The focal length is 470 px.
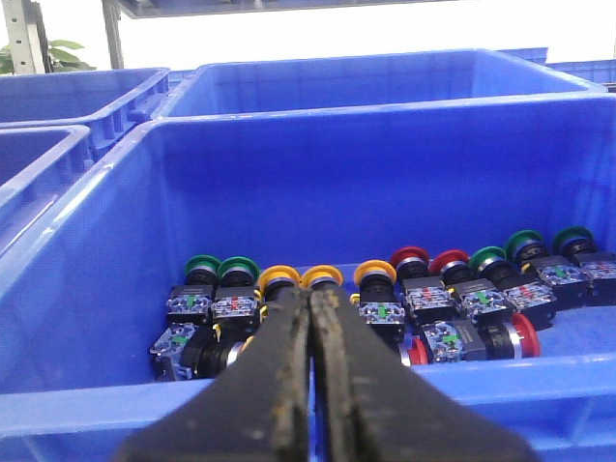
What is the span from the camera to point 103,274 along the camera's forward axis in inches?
11.31

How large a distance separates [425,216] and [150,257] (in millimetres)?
252

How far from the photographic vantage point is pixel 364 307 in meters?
0.382

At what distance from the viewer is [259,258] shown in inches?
18.40

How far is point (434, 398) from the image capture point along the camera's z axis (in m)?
0.070

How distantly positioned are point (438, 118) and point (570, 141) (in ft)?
0.410

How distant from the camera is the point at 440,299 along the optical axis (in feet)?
1.271

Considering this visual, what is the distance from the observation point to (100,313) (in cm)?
27.9

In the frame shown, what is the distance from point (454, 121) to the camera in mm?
414

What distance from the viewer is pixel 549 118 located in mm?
419

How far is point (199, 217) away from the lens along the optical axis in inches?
17.42

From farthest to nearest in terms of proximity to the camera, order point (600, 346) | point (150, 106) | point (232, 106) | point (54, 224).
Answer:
point (232, 106) > point (150, 106) > point (600, 346) > point (54, 224)

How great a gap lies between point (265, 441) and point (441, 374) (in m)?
0.105

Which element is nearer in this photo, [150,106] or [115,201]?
[115,201]

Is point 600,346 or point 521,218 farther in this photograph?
point 521,218

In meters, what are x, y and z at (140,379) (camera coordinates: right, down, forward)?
(-0.115, 0.102, 0.333)

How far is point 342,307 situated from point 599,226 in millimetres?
429

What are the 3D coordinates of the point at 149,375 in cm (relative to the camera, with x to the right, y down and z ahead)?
(-11.4, 10.4, 34.9)

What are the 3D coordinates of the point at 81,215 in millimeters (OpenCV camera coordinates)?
(-126, -9, 267)

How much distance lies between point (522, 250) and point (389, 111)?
178 mm

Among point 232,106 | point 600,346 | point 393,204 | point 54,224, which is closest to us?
point 54,224

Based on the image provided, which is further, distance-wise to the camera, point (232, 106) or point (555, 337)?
point (232, 106)

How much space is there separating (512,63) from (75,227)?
56.2 centimetres
